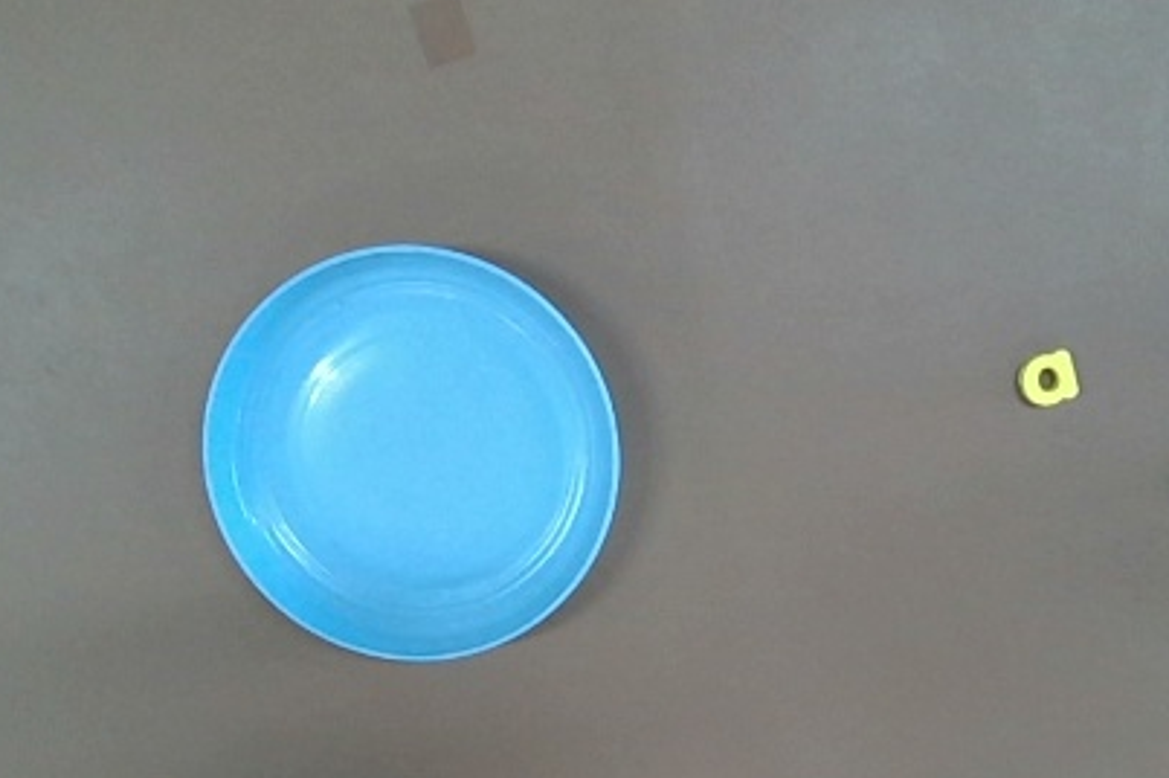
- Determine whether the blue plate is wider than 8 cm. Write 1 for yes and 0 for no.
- 1
